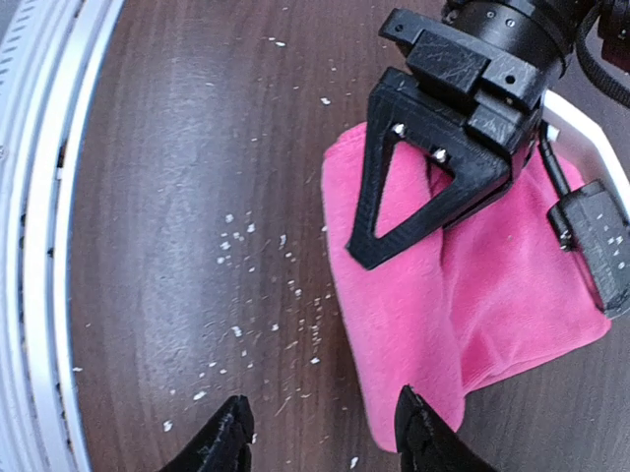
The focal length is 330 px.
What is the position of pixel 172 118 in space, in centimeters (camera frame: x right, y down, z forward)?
(-8.8, -6.9, 17.9)

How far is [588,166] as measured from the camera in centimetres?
10.3

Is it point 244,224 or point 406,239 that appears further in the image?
point 244,224

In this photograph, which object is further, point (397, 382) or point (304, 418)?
point (304, 418)

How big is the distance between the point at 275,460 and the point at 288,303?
0.101 metres

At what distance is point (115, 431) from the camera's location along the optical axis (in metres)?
0.160

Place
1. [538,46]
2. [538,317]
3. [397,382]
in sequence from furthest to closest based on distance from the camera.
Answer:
[538,317] → [397,382] → [538,46]

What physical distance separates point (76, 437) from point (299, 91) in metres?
0.273

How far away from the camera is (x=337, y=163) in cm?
15.9

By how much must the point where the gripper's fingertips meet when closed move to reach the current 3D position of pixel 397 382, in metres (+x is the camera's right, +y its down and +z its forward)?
(0.034, 0.013, 0.048)

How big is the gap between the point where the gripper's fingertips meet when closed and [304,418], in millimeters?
98

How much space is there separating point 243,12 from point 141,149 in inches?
4.55

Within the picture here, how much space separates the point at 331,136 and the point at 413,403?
0.149 meters

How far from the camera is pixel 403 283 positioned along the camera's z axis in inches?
5.66

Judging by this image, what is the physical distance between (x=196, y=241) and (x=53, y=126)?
0.453 ft

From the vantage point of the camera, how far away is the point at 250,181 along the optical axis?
181 mm

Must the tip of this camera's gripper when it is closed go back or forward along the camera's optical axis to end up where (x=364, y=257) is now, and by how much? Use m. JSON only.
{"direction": "forward", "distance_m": 0.057}

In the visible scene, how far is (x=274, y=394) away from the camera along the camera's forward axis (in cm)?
17.3

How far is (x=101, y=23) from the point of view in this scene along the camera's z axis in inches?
7.02

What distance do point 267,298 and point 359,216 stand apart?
6.9cm

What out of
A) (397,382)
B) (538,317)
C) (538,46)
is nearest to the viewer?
(538,46)

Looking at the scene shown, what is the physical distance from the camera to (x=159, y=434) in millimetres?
164

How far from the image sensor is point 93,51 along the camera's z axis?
0.176 m

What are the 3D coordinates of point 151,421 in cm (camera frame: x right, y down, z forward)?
(-10.3, 11.4, 16.4)

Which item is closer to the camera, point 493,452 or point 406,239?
point 406,239

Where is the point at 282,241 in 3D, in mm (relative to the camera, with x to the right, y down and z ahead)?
(-20, 4, 180)

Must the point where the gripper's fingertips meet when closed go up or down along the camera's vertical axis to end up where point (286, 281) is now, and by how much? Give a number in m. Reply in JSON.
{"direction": "up", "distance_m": 0.029}
